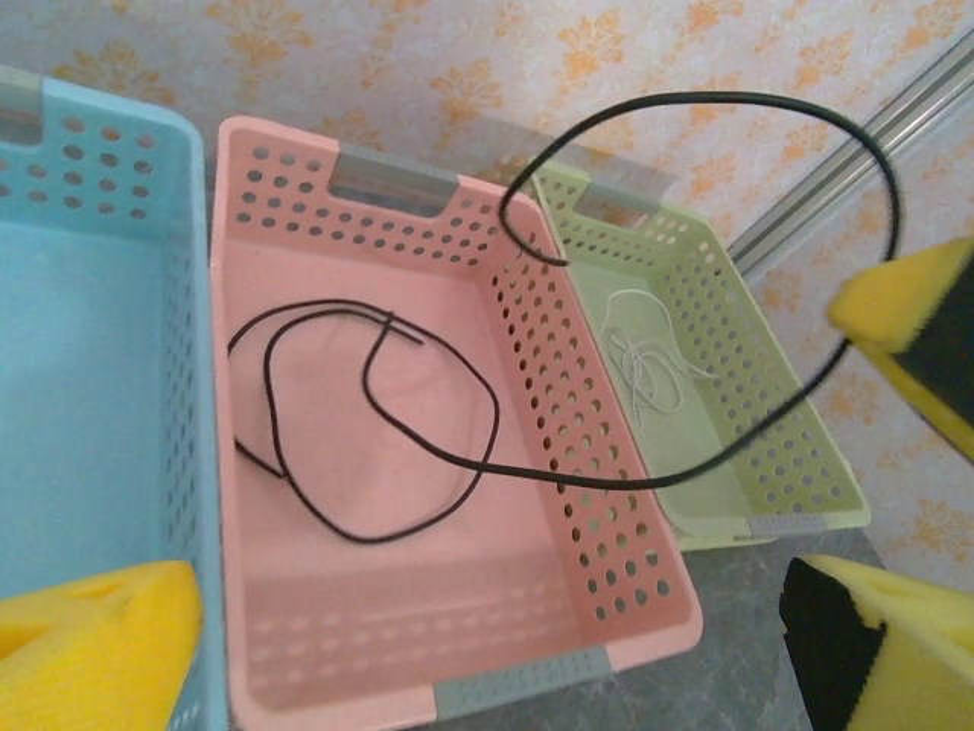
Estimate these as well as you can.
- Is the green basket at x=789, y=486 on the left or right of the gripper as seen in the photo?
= right
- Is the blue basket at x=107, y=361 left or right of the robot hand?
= left
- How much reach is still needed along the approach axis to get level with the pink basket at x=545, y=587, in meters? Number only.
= 0.185
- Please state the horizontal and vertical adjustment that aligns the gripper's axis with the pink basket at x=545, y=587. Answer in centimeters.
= right by 3.4; down by 19.1
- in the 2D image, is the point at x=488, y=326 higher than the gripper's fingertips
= yes
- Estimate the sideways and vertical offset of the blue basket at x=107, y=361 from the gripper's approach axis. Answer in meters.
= left by 0.187; down by 0.052
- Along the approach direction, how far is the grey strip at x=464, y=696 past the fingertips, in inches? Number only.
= 2.6
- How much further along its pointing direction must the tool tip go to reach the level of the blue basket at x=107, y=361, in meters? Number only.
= 0.191
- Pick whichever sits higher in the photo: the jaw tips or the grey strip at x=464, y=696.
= the jaw tips
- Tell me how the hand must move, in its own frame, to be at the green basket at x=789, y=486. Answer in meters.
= right by 0.230; down by 0.208; forward by 0.303
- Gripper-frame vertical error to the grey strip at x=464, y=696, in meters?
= down by 0.120
